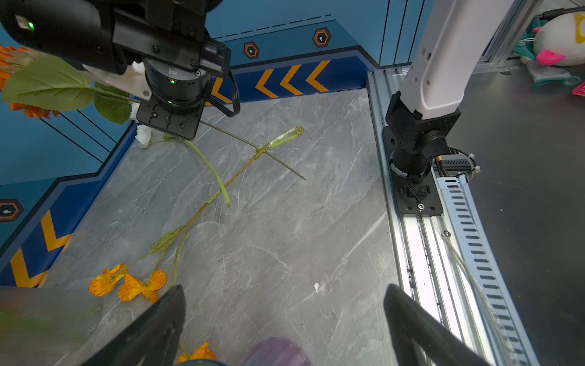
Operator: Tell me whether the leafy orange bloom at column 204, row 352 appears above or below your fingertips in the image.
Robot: In the image, the leafy orange bloom at column 204, row 352 is below the fingertips.
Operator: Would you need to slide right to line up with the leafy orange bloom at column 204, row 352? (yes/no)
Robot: No
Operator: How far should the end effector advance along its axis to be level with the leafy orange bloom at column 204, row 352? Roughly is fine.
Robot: Something like 10 centimetres.
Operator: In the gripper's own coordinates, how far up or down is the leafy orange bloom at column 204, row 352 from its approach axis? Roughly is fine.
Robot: You'd move 26 centimetres down.
